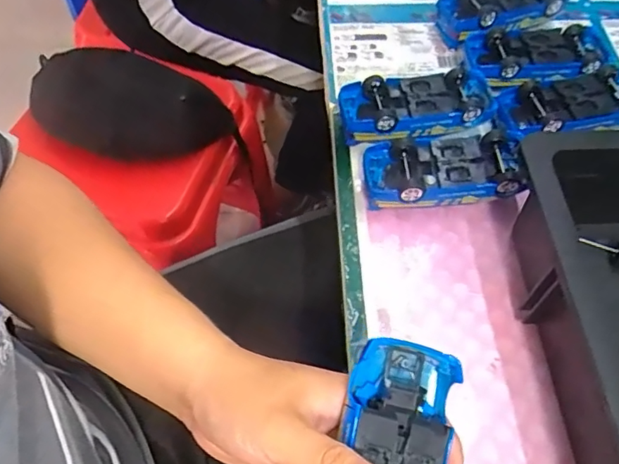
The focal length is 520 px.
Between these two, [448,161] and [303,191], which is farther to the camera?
[303,191]

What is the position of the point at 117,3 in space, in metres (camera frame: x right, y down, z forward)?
(-0.327, -0.390, 0.893)

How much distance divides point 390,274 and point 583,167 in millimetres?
156

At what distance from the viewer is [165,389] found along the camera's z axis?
295 millimetres

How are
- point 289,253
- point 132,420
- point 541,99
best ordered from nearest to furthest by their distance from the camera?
point 132,420, point 541,99, point 289,253

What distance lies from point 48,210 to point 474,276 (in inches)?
12.15

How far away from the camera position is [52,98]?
2.388 ft

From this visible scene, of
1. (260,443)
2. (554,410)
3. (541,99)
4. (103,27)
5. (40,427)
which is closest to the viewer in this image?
(260,443)

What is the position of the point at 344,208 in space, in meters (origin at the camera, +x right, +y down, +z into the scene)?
(0.028, -0.019, 0.423)

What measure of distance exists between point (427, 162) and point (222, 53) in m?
0.60

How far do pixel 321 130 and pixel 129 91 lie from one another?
398mm

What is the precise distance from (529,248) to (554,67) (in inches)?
7.75

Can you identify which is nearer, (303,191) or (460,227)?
(460,227)

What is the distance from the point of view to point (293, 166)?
1.13m

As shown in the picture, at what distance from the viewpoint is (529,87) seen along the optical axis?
0.47 m

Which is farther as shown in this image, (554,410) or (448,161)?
(448,161)

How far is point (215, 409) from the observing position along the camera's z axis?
0.26 metres

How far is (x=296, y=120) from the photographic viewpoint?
1.04 metres

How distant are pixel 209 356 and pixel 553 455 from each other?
0.23 m

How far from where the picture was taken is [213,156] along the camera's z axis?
28.96 inches

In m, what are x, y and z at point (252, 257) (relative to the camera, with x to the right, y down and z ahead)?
(-0.060, 0.027, 0.545)

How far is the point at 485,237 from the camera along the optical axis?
16.67 inches

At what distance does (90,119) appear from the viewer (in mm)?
723
